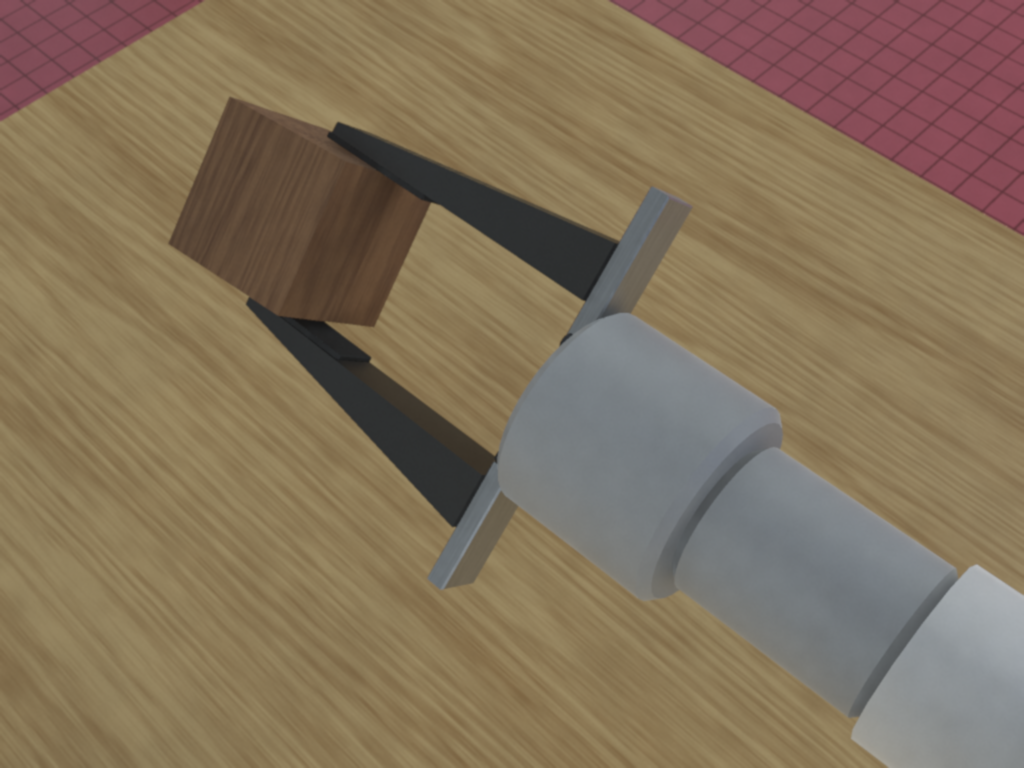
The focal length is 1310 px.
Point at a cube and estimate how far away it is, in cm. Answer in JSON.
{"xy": [296, 219], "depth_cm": 36.0}
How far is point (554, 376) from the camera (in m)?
0.32
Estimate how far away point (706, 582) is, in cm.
30.6
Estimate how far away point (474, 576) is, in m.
0.36
